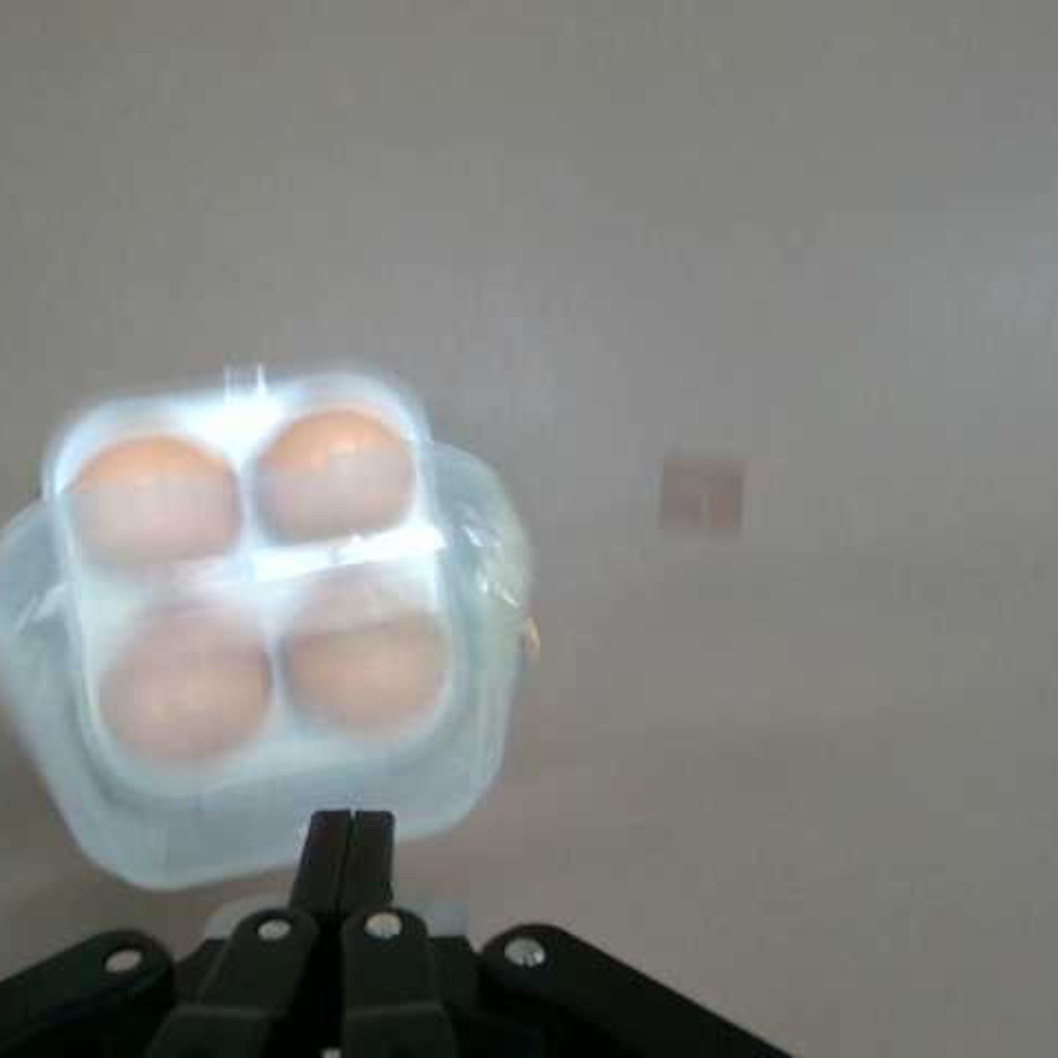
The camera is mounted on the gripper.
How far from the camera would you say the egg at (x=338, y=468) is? Around 0.213 meters.
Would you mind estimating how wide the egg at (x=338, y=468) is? Around 0.037 meters.
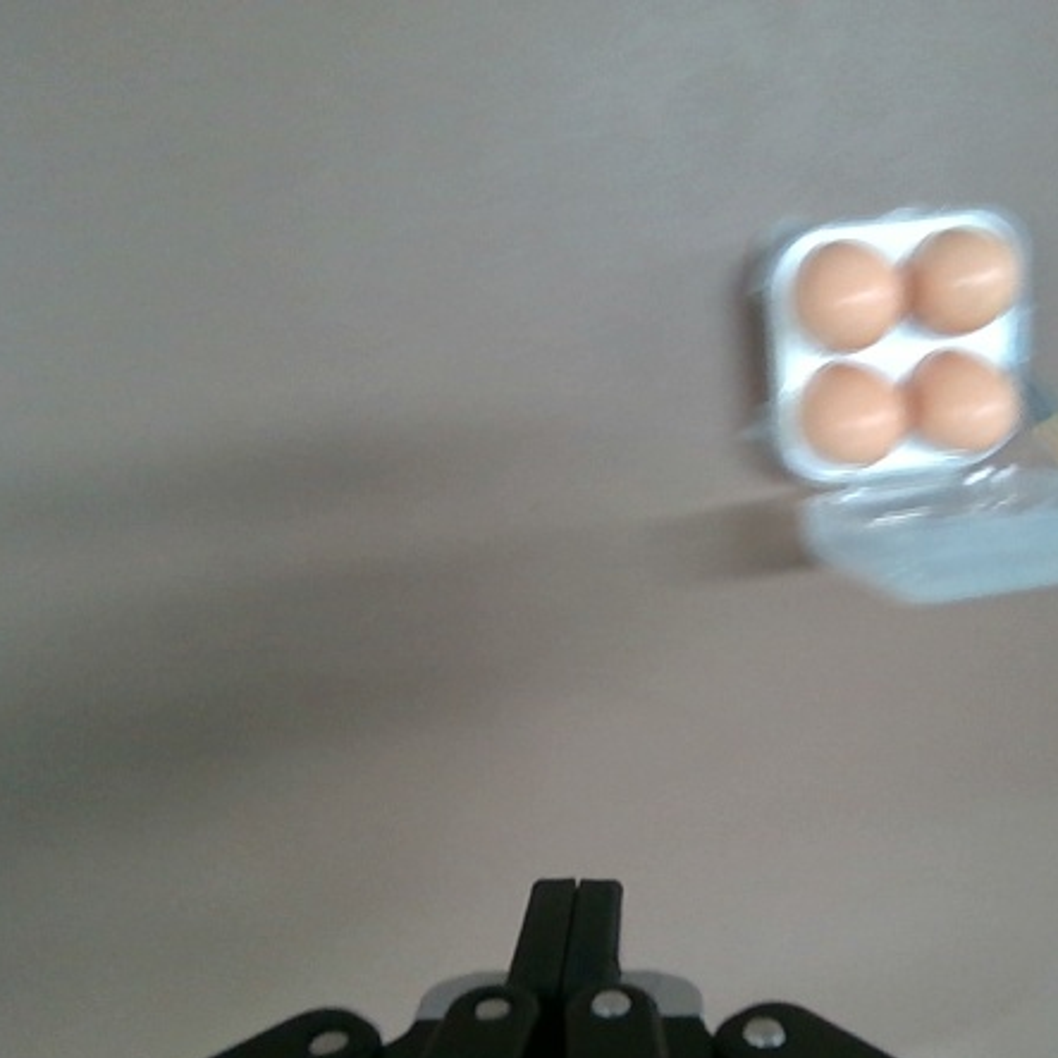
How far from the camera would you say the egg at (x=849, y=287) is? Around 0.344 meters.
